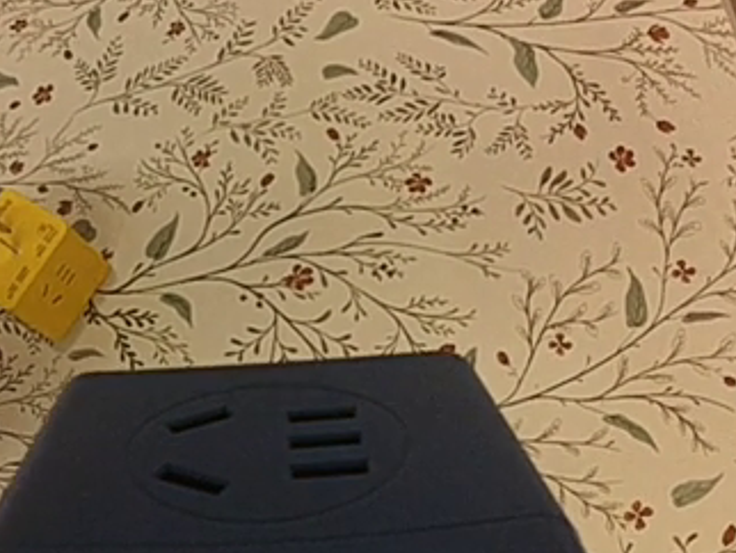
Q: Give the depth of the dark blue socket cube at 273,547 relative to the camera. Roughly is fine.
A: about 3 in
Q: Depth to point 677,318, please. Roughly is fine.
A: about 17 in
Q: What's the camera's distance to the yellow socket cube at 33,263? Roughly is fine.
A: about 16 in
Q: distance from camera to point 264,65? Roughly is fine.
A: about 20 in
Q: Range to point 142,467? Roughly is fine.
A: about 3 in
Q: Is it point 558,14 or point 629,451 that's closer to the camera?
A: point 629,451
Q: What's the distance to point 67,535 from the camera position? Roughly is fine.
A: about 3 in
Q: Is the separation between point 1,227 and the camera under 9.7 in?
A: no
